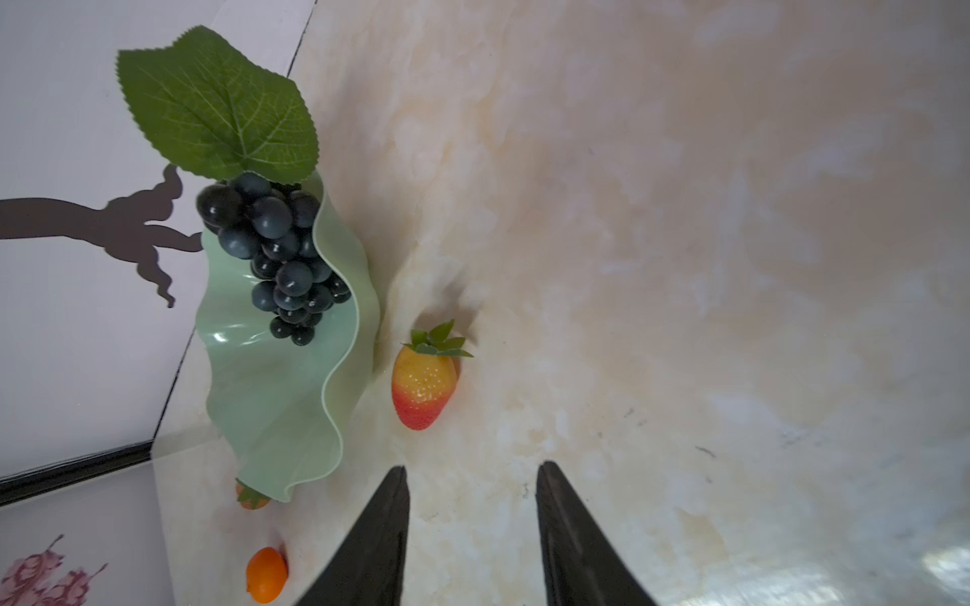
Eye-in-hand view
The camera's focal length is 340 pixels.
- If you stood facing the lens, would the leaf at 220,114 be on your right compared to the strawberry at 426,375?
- yes
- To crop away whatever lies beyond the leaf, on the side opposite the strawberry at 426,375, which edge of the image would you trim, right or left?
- left
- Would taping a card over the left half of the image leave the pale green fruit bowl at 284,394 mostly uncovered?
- no
